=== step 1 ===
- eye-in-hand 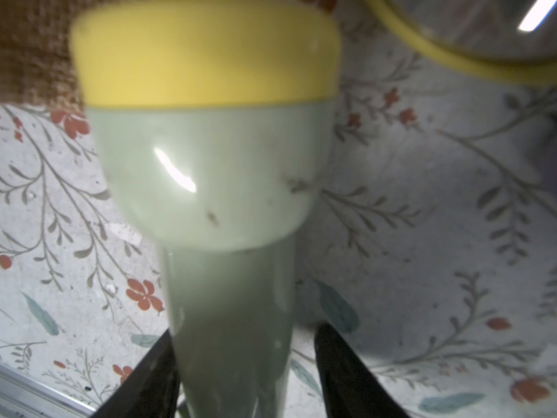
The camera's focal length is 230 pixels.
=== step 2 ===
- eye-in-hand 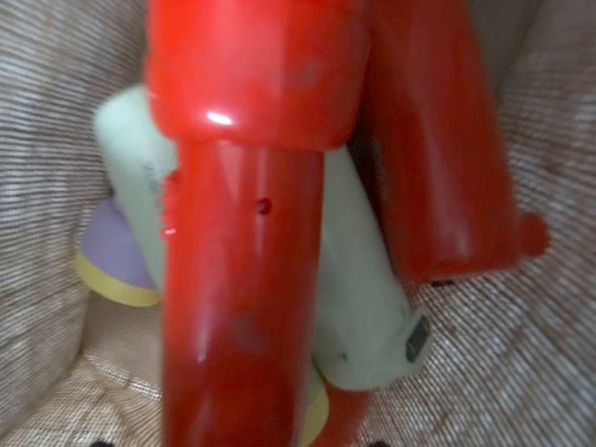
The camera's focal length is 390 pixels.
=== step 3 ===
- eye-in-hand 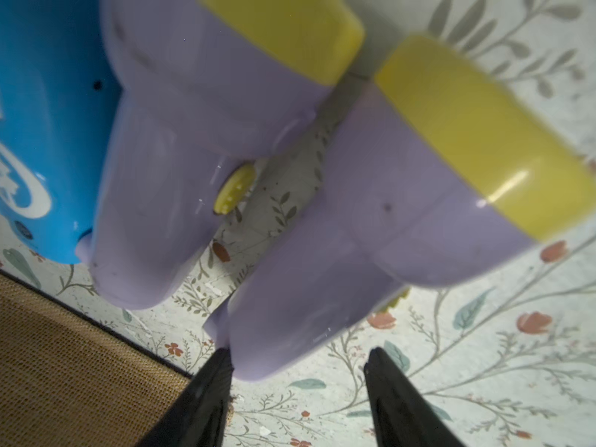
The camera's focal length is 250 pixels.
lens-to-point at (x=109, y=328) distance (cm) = 18.7
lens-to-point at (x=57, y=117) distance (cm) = 6.9
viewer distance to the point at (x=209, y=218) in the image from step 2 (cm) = 8.3
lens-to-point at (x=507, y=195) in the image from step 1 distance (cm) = 7.2
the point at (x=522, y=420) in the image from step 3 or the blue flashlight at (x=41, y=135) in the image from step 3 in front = blue flashlight at (x=41, y=135) in the image from step 3
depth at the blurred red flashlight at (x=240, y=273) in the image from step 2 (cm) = 8.2
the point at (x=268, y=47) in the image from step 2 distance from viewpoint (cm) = 7.4
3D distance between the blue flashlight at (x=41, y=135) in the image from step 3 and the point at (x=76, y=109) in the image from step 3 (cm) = 1.2
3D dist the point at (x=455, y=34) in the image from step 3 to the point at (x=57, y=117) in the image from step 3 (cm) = 10.7
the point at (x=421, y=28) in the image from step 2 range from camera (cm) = 11.6
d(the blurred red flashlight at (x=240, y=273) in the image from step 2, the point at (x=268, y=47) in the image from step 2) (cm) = 4.2
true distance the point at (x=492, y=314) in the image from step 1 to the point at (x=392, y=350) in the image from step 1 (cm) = 3.4
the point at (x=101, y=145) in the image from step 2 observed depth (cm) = 9.7
